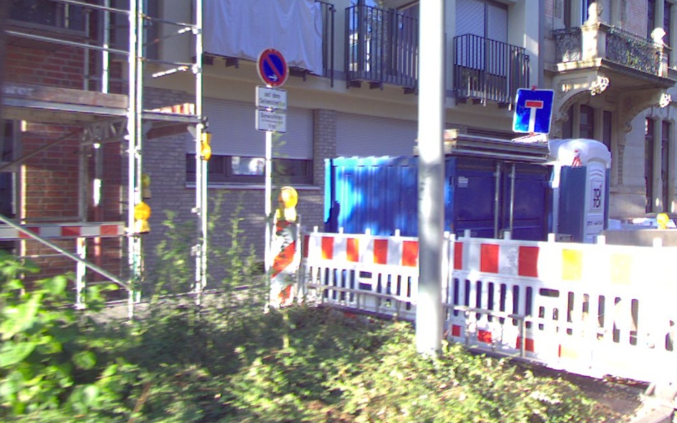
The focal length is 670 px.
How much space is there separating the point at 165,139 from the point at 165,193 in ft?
2.45

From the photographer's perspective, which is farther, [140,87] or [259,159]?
[259,159]

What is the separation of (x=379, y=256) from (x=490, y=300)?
1.33 meters

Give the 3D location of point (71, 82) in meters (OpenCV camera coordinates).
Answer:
(-3.49, -1.62, 8.77)

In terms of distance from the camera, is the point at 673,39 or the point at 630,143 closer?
the point at 630,143

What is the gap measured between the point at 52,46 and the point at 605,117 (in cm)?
1468

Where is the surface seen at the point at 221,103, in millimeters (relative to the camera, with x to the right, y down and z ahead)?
(-1832, -1629, 10452)

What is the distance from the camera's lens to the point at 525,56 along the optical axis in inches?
591

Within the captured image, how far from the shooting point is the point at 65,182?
8.77m

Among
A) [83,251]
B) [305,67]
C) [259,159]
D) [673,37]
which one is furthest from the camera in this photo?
[673,37]

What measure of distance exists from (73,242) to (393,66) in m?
6.95

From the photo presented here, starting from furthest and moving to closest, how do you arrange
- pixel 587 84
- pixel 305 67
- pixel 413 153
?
pixel 587 84 → pixel 305 67 → pixel 413 153

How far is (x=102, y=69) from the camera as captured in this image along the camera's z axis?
29.6ft

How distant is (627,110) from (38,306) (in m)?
16.3

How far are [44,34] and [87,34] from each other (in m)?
0.70

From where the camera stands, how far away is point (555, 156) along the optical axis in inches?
374

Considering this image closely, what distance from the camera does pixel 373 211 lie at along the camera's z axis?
7602mm

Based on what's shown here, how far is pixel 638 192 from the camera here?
64.7 feet

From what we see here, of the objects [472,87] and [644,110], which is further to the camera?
[644,110]

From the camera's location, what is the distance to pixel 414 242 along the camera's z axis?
6672mm

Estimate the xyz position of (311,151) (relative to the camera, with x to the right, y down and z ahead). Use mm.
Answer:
(-467, -1017, 11659)

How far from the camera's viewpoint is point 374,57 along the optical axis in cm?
1307

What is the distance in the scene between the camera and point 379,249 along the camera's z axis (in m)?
7.01
